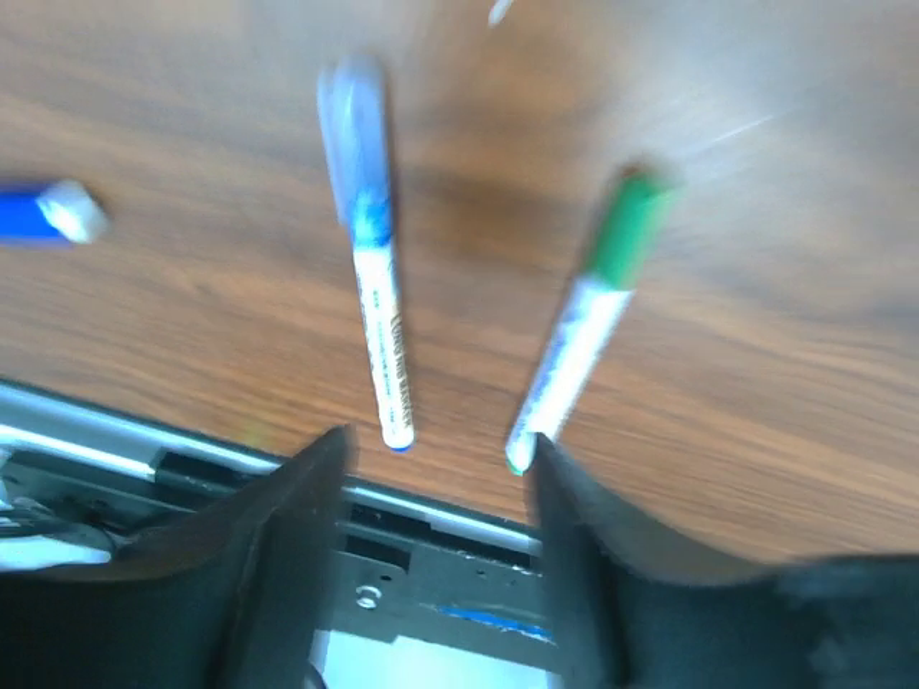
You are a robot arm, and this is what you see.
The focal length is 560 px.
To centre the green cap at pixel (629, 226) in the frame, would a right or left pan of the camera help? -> right
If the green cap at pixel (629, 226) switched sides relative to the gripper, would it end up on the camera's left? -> yes
